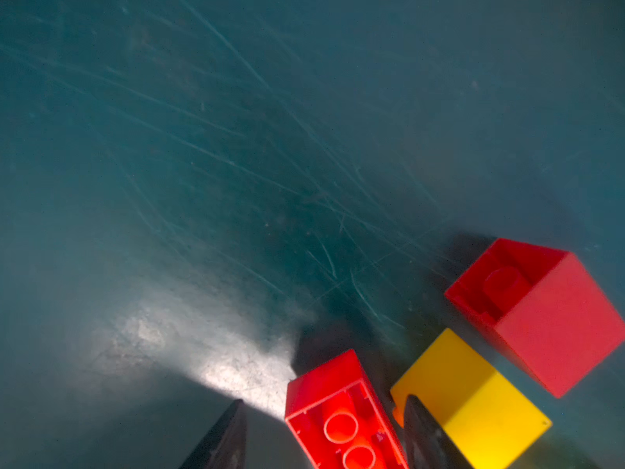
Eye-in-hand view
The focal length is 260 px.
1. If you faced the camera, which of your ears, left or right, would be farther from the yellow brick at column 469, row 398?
Right.
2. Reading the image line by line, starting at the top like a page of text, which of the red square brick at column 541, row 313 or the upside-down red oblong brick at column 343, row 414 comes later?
The upside-down red oblong brick.
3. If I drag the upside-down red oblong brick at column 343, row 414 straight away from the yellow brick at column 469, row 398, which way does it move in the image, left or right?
Left.
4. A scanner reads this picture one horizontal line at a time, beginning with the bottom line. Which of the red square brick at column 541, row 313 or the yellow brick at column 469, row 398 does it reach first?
The yellow brick.
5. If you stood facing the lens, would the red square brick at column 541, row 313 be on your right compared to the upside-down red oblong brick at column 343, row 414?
No.
